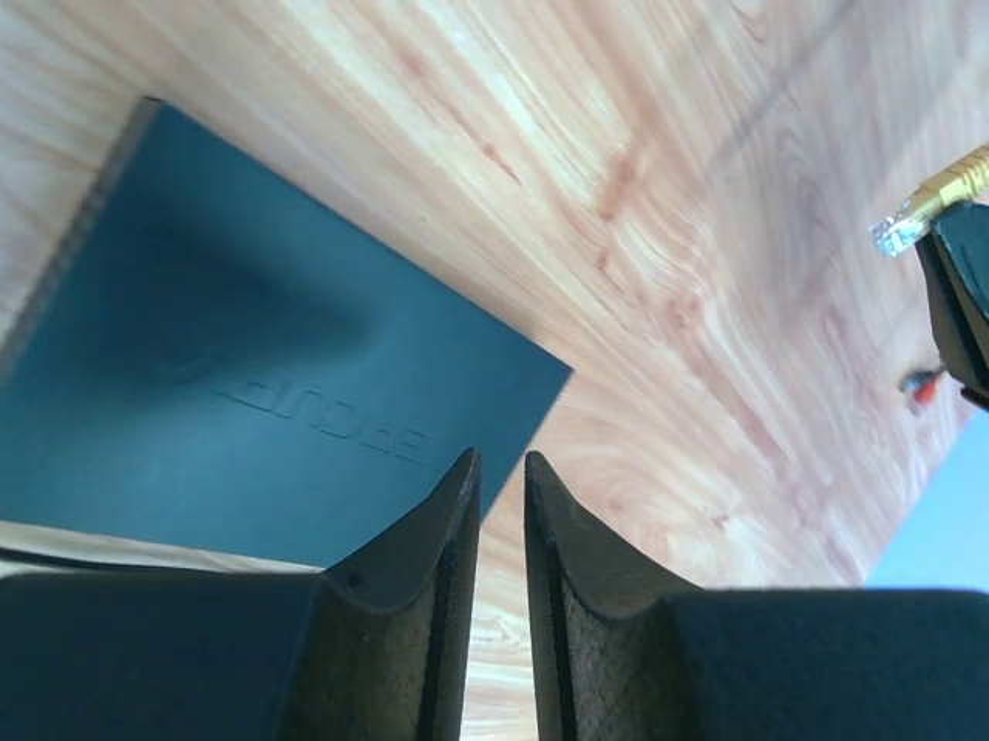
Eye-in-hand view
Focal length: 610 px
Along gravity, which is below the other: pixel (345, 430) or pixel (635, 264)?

It's pixel (635, 264).

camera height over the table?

It's 17.4 cm up.

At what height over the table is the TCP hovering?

I'd estimate 7.6 cm.

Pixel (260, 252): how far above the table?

It's 2.5 cm up.

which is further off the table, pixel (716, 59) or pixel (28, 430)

It's pixel (28, 430).

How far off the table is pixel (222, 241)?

Its height is 2.5 cm.

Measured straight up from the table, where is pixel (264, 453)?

Its height is 2.5 cm.

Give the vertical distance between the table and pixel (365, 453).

Its height is 2.5 cm.

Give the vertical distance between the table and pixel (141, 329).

It's 2.5 cm up.

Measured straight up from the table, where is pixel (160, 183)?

Its height is 2.6 cm.

